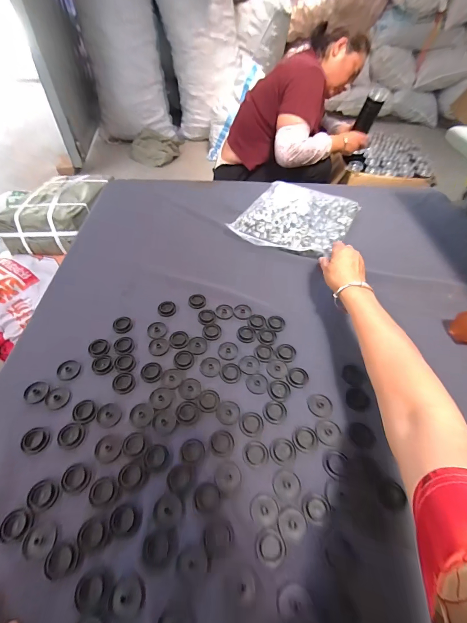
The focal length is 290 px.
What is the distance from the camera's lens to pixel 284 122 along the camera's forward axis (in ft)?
3.544

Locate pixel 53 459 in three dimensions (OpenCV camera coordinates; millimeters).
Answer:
(-230, 189, 371)

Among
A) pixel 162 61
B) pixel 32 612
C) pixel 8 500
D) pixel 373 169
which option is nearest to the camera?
pixel 32 612

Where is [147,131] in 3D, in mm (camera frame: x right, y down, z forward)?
(-591, -1236, 2000)

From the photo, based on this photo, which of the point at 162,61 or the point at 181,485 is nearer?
the point at 181,485

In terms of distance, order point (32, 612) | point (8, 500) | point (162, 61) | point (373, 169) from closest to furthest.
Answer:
point (32, 612) < point (8, 500) < point (373, 169) < point (162, 61)

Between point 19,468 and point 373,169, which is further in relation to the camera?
point 373,169

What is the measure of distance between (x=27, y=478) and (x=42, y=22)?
2.804 m

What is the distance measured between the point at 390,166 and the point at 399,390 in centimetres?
126.8

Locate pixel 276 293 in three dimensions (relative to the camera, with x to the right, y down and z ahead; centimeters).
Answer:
(8.4, -3.6, 57.3)

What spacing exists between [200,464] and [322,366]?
0.234m

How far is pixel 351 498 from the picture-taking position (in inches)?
13.74

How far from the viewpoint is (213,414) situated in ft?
1.361

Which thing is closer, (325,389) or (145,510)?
(145,510)

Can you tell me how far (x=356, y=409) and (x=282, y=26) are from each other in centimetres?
264.3

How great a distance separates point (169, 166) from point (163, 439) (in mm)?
1966

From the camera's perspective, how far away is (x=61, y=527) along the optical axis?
328mm

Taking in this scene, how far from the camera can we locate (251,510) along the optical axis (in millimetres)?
344

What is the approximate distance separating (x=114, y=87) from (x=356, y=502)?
2.639 m

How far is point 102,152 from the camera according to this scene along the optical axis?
2.006m

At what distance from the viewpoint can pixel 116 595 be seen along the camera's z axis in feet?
0.961

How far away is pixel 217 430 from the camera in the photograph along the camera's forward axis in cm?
40.2

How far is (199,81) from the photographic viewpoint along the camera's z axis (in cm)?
190.4
